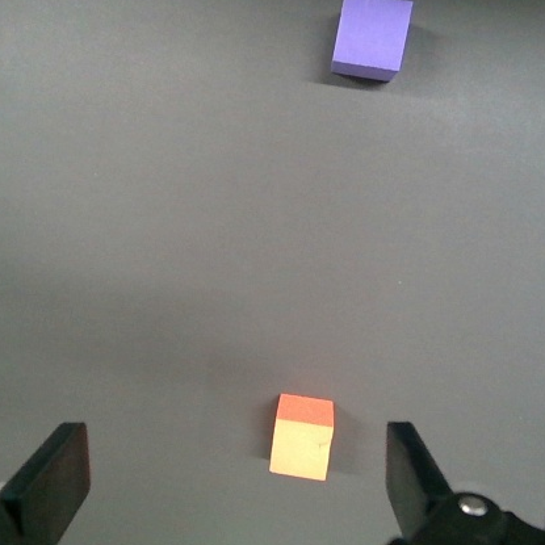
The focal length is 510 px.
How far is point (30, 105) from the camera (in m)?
0.553
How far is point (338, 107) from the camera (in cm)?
51.8
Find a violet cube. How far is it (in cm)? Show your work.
Position in the image: (372, 32)
Edges: (338, 31), (404, 42)
Apparent size = √((404 - 338)² + (42 - 31)²) = 67 px
Real size ≈ 5.9 cm
Depth = focal length × real size / apparent size = 510 × 5.9 / 67 = 44.9 cm
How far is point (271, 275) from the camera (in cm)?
55.4
